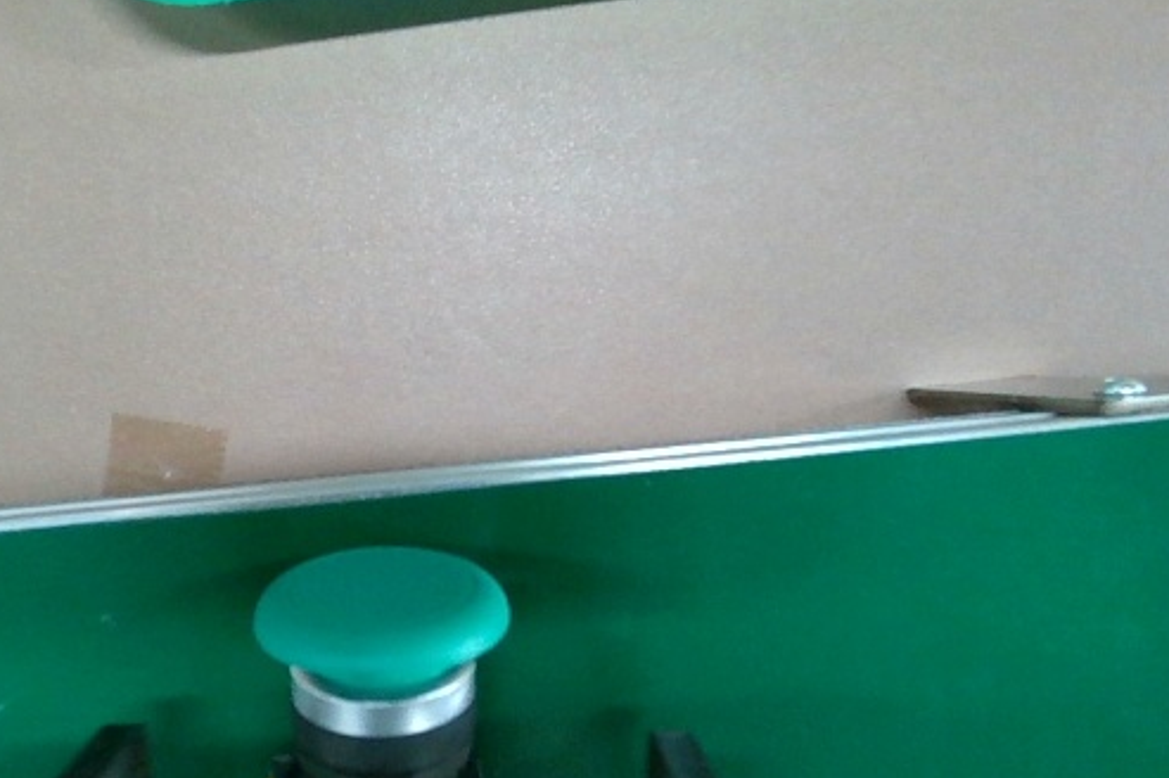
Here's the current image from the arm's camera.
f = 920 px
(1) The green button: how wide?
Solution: around 3.8 centimeters
